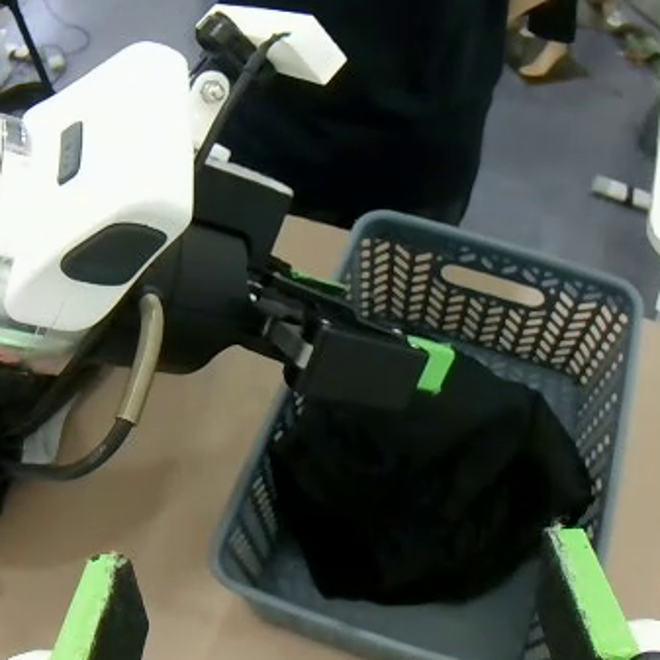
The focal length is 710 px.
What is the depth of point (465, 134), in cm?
81.3
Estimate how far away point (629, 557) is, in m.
0.527
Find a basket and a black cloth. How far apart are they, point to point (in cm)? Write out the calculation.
Basket: at (553, 326), depth ≈ 56.8 cm
Black cloth: at (418, 506), depth ≈ 43.8 cm
Gap across the image ≈ 17.1 cm
Depth gap = 56.8 − 43.8 = 13.0 cm
Distance = √(gap across the image² + depth gap²) = √(17.1² + 13.0²) = 21.5 cm
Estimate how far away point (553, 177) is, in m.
2.023
